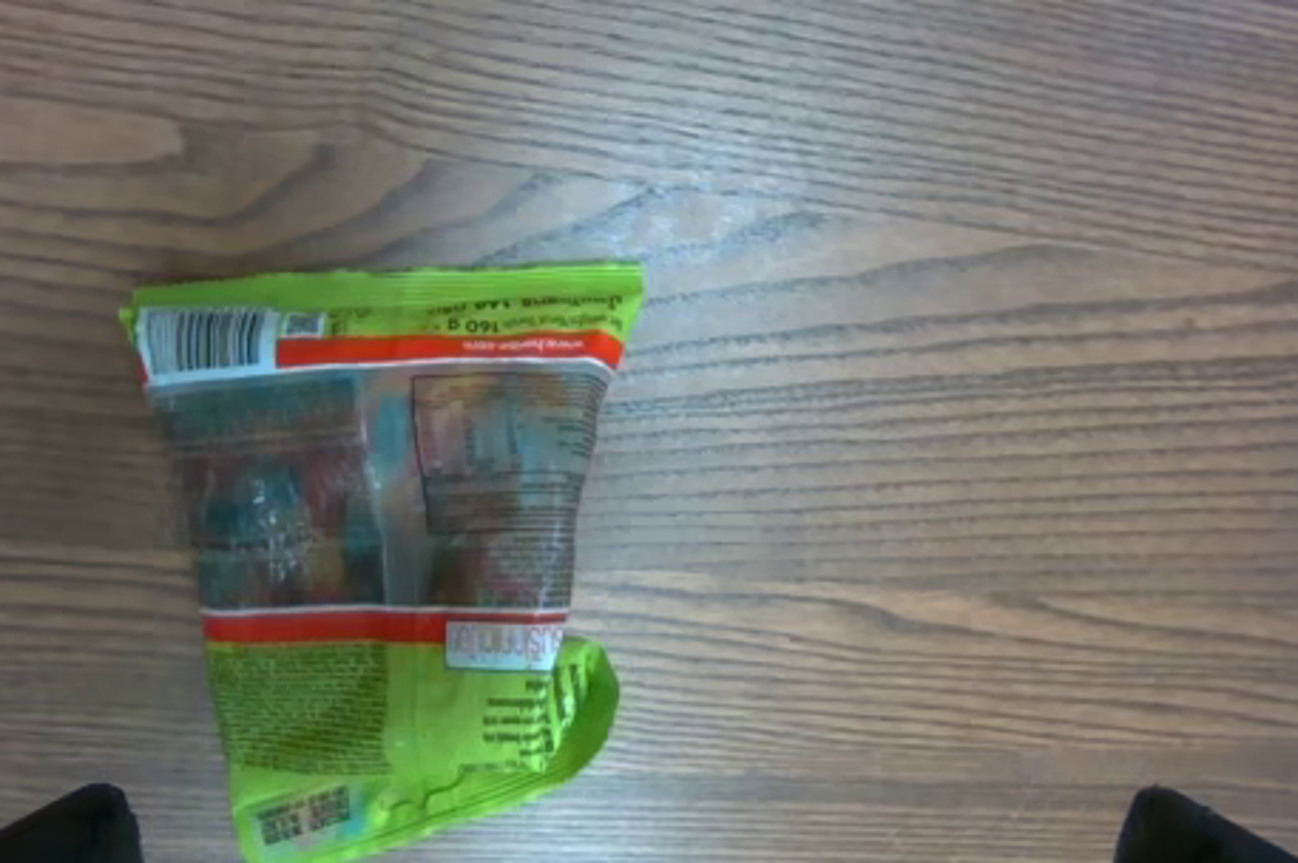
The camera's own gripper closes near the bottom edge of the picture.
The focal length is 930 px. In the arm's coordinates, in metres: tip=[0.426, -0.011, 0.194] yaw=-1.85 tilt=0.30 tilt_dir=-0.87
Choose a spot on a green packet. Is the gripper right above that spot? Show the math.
Green packet: at (376, 398)
Going straight down, the gripper lands at: (509, 524)
Error right in the image ~ -0.034 m
Error up in the image ~ 0.031 m
Image right, in the arm's axes = (cos(yaw), sin(yaw)) = (cos(-1.85), sin(-1.85)) = (-0.276, -0.961)
Image up, in the arm's axes = (-sin(yaw), cos(yaw)) = (0.961, -0.276)
Move = error right * image right + error up * image up = -0.034 * (-0.276, -0.961) + 0.031 * (0.961, -0.276) = (0.039, 0.024) m
New position = tip + move = (0.426, -0.011) + (0.039, 0.024) = (0.465, 0.013) m
Distance to move = sqrt(0.039**2 + 0.024**2) = 0.046 m
Lined up (within 0.02 m)? 0.046 >= 0.02, so no
